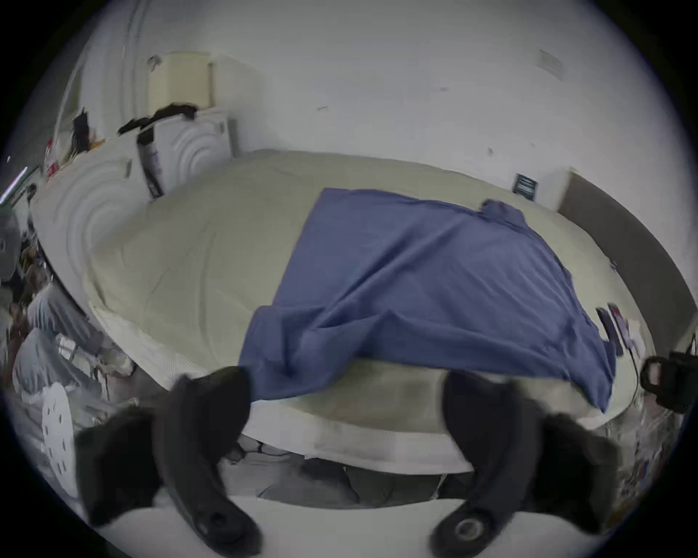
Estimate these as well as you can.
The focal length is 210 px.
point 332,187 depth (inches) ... 20.9
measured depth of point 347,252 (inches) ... 12.2
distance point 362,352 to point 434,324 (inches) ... 3.3
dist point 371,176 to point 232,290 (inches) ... 23.1
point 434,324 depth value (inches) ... 8.1
